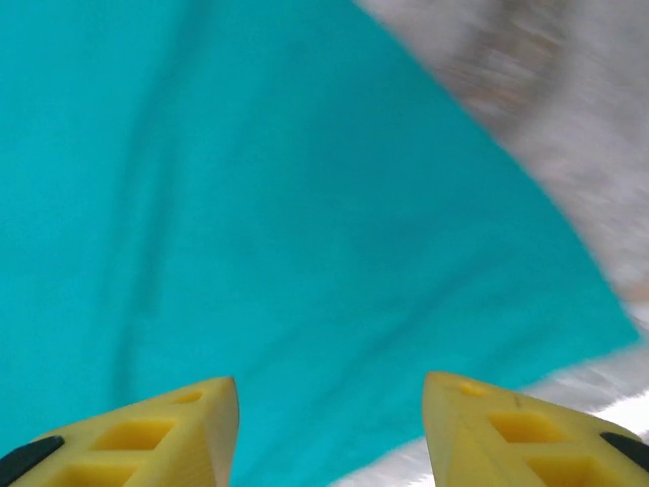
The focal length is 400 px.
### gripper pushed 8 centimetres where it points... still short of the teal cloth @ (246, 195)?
yep

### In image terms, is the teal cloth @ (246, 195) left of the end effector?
yep

